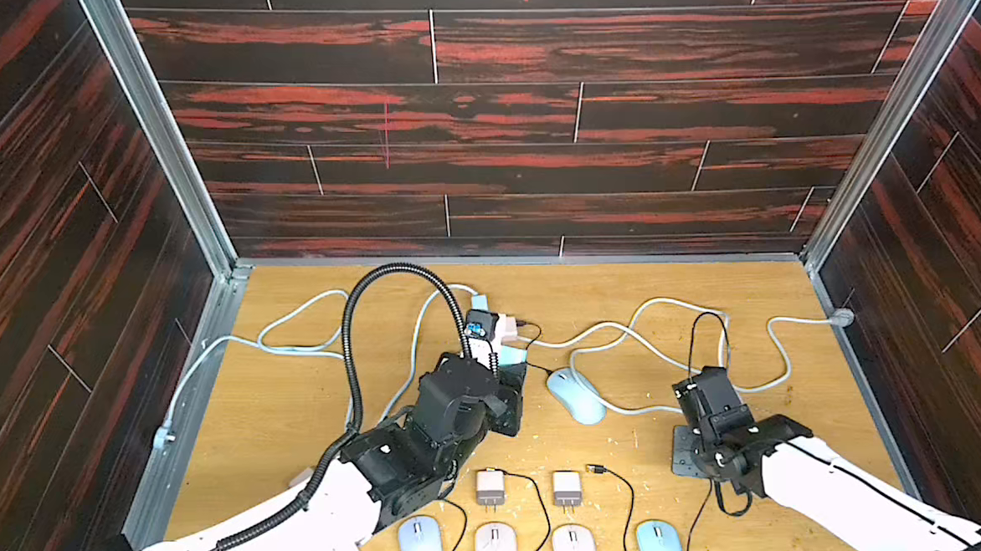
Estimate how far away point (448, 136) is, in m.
1.023
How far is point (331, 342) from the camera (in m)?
1.089
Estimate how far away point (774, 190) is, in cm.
113.3
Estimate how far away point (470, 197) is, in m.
1.126
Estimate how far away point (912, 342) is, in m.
0.974
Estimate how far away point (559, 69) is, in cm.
93.0
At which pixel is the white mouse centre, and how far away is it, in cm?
(421, 538), 84.8 cm
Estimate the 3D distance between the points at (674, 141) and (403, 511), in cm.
77.8
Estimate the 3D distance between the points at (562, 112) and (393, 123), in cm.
27.3
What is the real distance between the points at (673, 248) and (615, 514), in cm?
58.0
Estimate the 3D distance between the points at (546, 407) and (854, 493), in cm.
53.7
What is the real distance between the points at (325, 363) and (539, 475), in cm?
42.8
